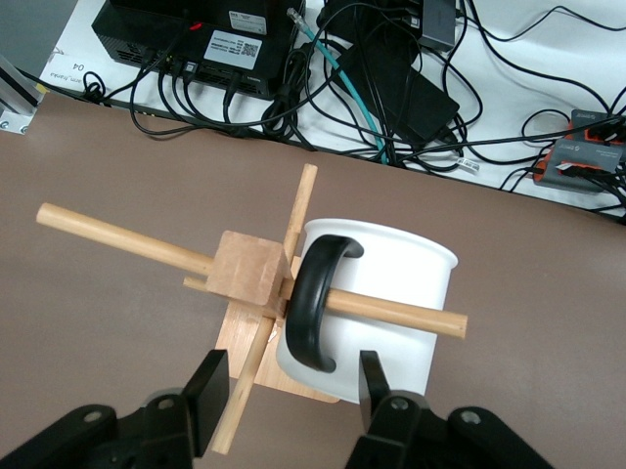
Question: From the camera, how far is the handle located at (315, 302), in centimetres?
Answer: Around 16.0 cm

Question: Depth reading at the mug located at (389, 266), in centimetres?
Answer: Around 19.0 cm

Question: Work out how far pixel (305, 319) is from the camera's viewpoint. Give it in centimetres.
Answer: Around 16.1 cm

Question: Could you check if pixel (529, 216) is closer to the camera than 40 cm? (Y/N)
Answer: N

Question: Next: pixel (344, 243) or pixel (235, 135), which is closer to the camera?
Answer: Pixel (344, 243)

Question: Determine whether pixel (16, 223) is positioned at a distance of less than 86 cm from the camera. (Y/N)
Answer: Y

